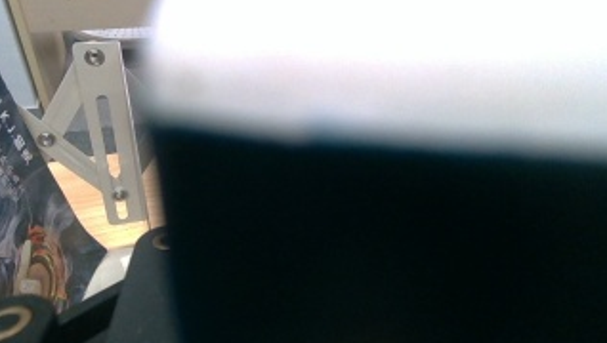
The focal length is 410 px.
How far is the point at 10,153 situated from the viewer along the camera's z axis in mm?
196

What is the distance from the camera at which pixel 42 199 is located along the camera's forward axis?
223 millimetres

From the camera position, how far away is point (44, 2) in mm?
1158

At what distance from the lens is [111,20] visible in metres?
1.27

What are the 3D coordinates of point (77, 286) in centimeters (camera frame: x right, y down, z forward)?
(-14.2, 7.3, 25.1)

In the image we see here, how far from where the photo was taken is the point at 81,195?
32.2 centimetres

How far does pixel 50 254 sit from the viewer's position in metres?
0.23

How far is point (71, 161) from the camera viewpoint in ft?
0.78

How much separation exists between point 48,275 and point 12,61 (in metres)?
1.34

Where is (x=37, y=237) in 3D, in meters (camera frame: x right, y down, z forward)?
(-0.146, 0.036, 0.216)

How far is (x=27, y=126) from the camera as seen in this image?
0.695 ft

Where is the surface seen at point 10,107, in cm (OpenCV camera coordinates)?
(-15.0, -3.3, 19.7)

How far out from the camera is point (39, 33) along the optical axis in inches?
48.30
